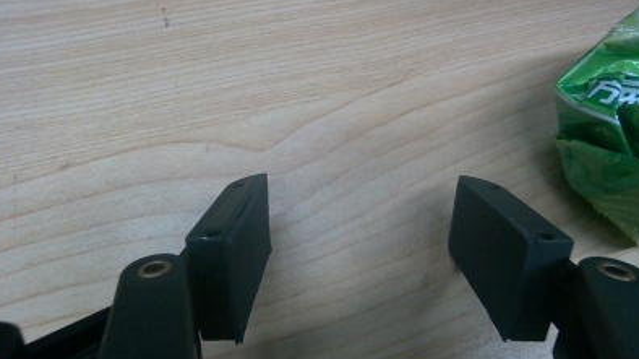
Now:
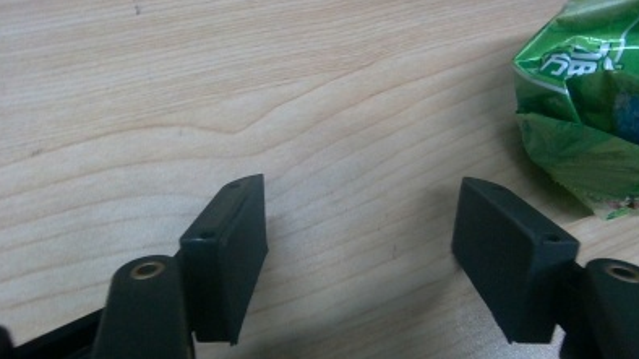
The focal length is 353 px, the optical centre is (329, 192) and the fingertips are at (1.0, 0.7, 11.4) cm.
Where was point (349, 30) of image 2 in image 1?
[379, 45]
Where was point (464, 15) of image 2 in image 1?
[498, 31]
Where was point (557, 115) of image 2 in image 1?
[604, 145]
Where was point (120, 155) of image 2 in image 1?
[148, 170]
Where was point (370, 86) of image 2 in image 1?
[401, 105]
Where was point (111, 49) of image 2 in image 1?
[139, 62]
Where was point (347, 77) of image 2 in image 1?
[378, 94]
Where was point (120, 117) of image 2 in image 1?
[148, 132]
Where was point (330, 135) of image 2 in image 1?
[359, 155]
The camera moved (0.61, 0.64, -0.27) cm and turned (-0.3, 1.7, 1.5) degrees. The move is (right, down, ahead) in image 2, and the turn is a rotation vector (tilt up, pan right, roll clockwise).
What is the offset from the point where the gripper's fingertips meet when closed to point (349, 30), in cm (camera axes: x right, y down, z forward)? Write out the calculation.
In image 1: (379, 45)
Lens distortion: small
Corrected for the turn = (379, 45) rotated by (0.3, -1.7, -1.5) degrees = (365, 42)
Disparity in x = 365 − 349 = 16 px
Pixels from centre = 365 − 329 = 36 px
Depth = (focal length × move right − pixels from centre × move ahead) ÷ disparity = (353 × 0.61 − 36 × (-0.27)) ÷ 16 = (215.33 − (-9.72)) ÷ 16 = 225.05 ÷ 16 = 14.1 cm
Right of the camera = (x − centre x) × depth ÷ focal length = (349 − 329) × 14.1 ÷ 353 = 0.8 cm
Down from the camera = (y − centre y) × depth ÷ focal length = (30 − 192) × 14.1 ÷ 353 = -6.5 cm
Offset = (right, down, depth) − fingertips = (0.8, -6.5, 14.1) − (1.0, 0.7, 11.4) = (-0.2, -7.2, 2.7) cm
Would closing now pinch that exact spot? no
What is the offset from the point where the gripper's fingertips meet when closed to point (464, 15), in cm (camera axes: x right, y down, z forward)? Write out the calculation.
In image 1: (498, 31)
Lens distortion: small
Corrected for the turn = (498, 31) rotated by (0.3, -1.7, -1.5) degrees = (481, 27)
Disparity in x = 481 − 464 = 17 px
Pixels from centre = 481 − 329 = 152 px
Depth = (focal length × move right − pixels from centre × move ahead) ÷ disparity = (353 × 0.61 − 152 × (-0.27)) ÷ 17 = (215.33 − (-41.04)) ÷ 17 = 256.37 ÷ 17 = 15.1 cm
Right of the camera = (x − centre x) × depth ÷ focal length = (464 − 329) × 15.1 ÷ 353 = 5.8 cm
Down from the camera = (y − centre y) × depth ÷ focal length = (15 − 192) × 15.1 ÷ 353 = -7.6 cm
Offset = (right, down, depth) − fingertips = (5.8, -7.6, 15.1) − (1.0, 0.7, 11.4) = (4.8, -8.3, 3.7) cm
Would closing now pinch that exact spot? no
